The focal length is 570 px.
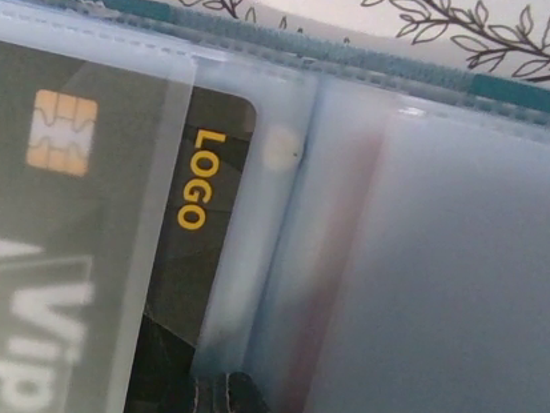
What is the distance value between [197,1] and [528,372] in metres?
0.069

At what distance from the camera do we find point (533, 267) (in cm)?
7.4

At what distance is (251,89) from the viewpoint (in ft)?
0.258

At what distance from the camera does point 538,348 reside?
75 mm

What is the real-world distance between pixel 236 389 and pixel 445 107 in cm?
4.9

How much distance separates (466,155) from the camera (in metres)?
0.075

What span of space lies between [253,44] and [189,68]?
0.013m

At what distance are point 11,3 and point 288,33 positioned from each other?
1.54 inches

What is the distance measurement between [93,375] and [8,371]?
0.044 feet

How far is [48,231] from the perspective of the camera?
0.080m

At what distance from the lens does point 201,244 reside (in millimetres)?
85

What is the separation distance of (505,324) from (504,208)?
15 millimetres

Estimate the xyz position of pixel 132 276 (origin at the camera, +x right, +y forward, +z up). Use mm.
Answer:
(-21, 83, -10)

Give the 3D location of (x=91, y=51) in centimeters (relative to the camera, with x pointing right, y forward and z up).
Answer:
(-2.5, 7.4, 2.1)

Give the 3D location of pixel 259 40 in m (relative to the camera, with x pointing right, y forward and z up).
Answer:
(-0.003, 0.087, 0.025)

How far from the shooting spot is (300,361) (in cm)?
9.0

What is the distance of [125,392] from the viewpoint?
0.292ft

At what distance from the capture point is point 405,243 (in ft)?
0.262
